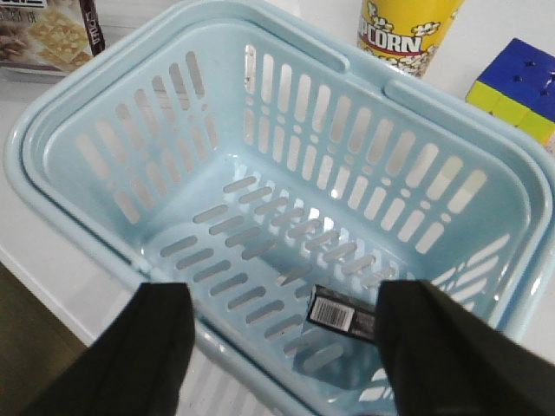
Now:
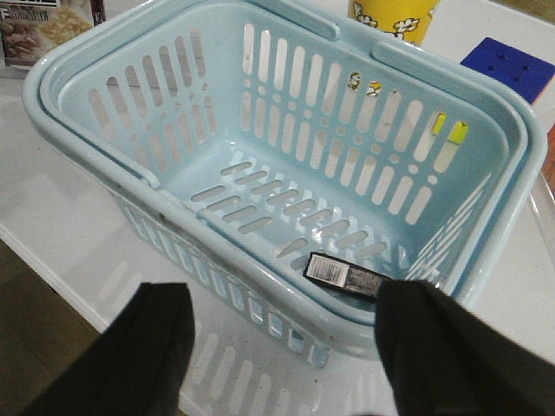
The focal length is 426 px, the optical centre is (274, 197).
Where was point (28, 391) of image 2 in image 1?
[46, 361]
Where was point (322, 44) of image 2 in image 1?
[329, 76]
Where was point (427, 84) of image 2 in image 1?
[444, 128]
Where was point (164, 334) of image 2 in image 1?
on the gripper
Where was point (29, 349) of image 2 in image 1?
[46, 321]
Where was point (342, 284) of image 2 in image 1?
[346, 328]
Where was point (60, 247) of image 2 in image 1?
[61, 274]
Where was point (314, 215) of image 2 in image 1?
[320, 237]
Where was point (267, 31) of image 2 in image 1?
[270, 55]
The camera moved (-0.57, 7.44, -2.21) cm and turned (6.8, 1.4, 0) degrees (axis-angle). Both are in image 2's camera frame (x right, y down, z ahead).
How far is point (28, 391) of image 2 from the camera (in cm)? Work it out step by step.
In image 1: (46, 361)
Lens distortion: small
Corrected for the turn = (46, 361) rotated by (-6.8, -1.4, 0) degrees = (19, 425)
Shift in y = 425 - 391 = 34 px
Pixels from centre = 425 - 197 = 228 px
Depth = (focal length * move down - pixels from centre * move ahead) / shift = (426 * 7.44 - 228 * (-2.21)) / 34 = (3169.44 - (-503.88)) / 34 = 3673.32 / 34 = 108.0 cm
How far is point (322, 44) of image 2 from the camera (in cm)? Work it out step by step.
In image 1: (329, 76)
Lens distortion: small
Corrected for the turn = (329, 76) rotated by (-6.8, -1.4, 0) degrees = (317, 129)
Shift in y = 129 - 44 = 85 px
Pixels from centre = 129 - 197 = -68 px
Depth = (focal length * move down - pixels from centre * move ahead) / shift = (426 * 7.44 - (-68) * (-2.21)) / 85 = (3169.44 - 150.28) / 85 = 3019.16 / 85 = 35.5 cm
